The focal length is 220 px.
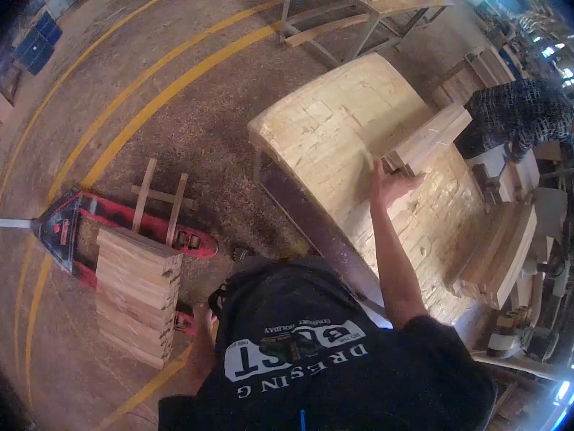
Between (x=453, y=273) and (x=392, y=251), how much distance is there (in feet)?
1.358

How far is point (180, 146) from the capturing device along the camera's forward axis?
1.311m

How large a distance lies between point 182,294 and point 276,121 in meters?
1.266

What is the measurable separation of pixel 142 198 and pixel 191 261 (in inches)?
19.75

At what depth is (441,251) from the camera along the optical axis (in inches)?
22.96

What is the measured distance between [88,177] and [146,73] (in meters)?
0.937

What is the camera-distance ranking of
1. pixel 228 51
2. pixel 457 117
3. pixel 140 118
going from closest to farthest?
1. pixel 457 117
2. pixel 140 118
3. pixel 228 51

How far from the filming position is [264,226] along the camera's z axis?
53.81 inches

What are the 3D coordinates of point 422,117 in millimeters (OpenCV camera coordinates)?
(460, -337, 593)

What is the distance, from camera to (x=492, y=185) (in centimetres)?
66.4

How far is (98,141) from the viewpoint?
118.3 cm

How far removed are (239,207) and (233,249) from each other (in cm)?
26.9

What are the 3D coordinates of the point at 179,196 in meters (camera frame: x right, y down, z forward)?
(-0.625, -0.112, 1.169)

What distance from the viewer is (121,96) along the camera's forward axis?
1169 mm

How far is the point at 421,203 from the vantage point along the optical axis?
58.3cm

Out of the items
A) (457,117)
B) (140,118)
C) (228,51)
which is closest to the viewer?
(457,117)

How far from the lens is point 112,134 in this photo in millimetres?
1223

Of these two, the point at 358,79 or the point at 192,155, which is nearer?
the point at 358,79

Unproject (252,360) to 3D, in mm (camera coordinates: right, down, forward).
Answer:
(-43, 180, 229)

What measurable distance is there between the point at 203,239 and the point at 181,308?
517mm

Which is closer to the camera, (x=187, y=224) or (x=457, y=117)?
(x=457, y=117)

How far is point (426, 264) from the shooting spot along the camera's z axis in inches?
22.68

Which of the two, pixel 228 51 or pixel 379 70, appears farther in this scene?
pixel 228 51
